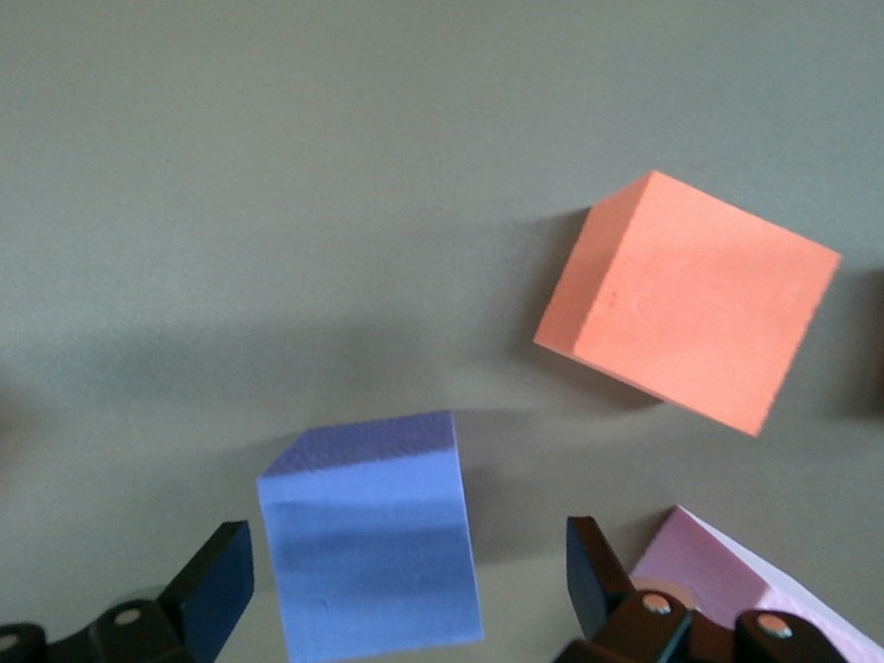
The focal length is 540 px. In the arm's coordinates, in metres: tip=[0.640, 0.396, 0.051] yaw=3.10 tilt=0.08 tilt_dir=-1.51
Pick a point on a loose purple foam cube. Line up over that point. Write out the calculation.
Loose purple foam cube: pixel (369, 546)
Where the gripper would land: (410, 528)
Error right in the image ≈ -0.012 m
Error up in the image ≈ -0.003 m
Image right, in the arm's axes = (cos(yaw), sin(yaw)) = (cos(3.10), sin(3.10)) = (-0.999, 0.042)
Image up, in the arm's axes = (-sin(yaw), cos(yaw)) = (-0.042, -0.999)
Move = error right · image right + error up · image up = -0.012 · (-0.999, 0.042) + (-0.003) · (-0.042, -0.999) = (0.012, 0.002) m
New position = tip + move = (0.640, 0.396) + (0.012, 0.002) = (0.652, 0.398) m
Distance to move = √(0.012² + 0.002²) = 0.012 m
Lined up to begin with (within 0.02 m)? 0.012 < 0.02, so yes
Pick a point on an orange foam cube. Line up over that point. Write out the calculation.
Orange foam cube: pixel (687, 318)
Where the gripper would land: (410, 528)
Error right in the image ≈ 0.083 m
Error up in the image ≈ 0.064 m
Image right, in the arm's axes = (cos(yaw), sin(yaw)) = (cos(3.10), sin(3.10)) = (-0.999, 0.042)
Image up, in the arm's axes = (-sin(yaw), cos(yaw)) = (-0.042, -0.999)
Move = error right · image right + error up · image up = 0.083 · (-0.999, 0.042) + 0.064 · (-0.042, -0.999) = (-0.086, -0.060) m
New position = tip + move = (0.640, 0.396) + (-0.086, -0.060) = (0.554, 0.336) m
Distance to move = √((-0.086)² + (-0.060)²) = 0.105 m
Lined up to begin with (within 0.02 m)? 0.105 ≥ 0.02, so no
